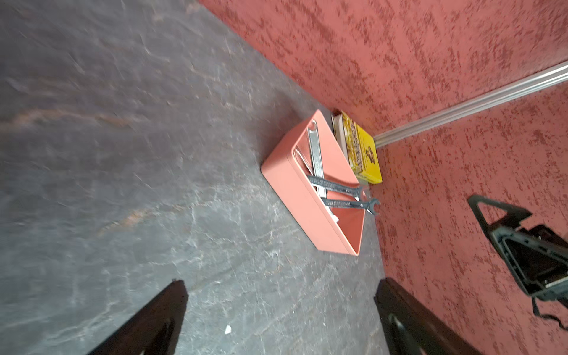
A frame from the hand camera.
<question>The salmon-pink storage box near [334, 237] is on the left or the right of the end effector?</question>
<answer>Right, no doubt.</answer>
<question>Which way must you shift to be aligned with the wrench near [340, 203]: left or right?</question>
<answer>Hmm, right.</answer>
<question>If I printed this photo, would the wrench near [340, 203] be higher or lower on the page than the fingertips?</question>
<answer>In the photo, the wrench near [340, 203] appears higher than the fingertips.</answer>
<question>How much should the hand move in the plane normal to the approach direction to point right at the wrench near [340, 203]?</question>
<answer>The in-plane displacement from the gripper axis to the wrench near [340, 203] amounts to 12.5 cm to the right and 15.4 cm down.</answer>
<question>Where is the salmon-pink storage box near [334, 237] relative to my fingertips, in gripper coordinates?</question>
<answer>It's 9.8 cm to the right, 17.3 cm down and 21.8 cm forward.</answer>
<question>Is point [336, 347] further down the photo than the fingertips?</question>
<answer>Yes.</answer>
